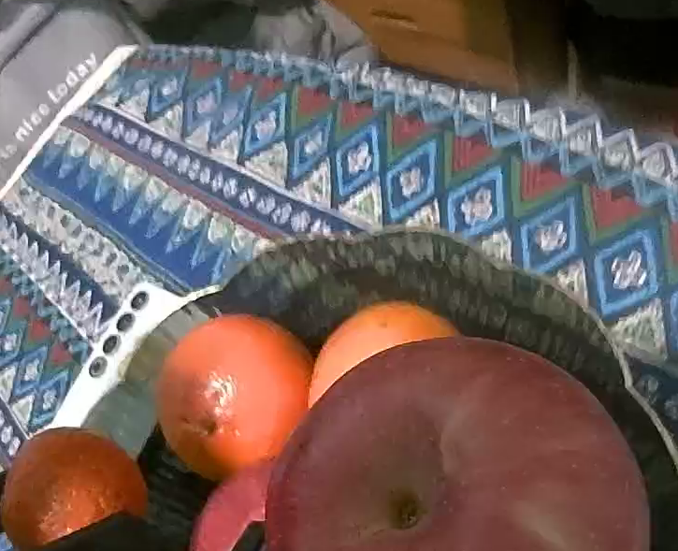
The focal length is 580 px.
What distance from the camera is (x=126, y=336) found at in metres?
0.31

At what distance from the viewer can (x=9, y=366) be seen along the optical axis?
34.9cm

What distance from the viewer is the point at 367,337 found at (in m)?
0.19

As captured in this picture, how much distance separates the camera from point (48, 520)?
0.13m

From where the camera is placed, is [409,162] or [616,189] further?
[409,162]

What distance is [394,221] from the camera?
0.27 m

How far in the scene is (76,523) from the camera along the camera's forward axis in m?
0.14

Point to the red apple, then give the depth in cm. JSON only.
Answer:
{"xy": [459, 541], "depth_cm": 7.0}

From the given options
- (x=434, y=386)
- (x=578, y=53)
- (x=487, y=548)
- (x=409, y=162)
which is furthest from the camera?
(x=578, y=53)

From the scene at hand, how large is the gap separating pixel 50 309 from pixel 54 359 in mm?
41

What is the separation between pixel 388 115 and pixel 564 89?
0.57 metres

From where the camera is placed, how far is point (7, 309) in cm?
37.6

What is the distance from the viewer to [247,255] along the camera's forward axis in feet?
1.01

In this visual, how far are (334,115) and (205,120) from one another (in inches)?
3.97

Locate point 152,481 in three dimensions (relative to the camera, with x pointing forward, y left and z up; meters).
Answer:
(0.256, 0.093, -0.094)

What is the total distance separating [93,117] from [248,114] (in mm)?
162

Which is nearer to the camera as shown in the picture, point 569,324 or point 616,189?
point 569,324

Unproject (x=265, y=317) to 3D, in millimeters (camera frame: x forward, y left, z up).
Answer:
(229, 29, -16)
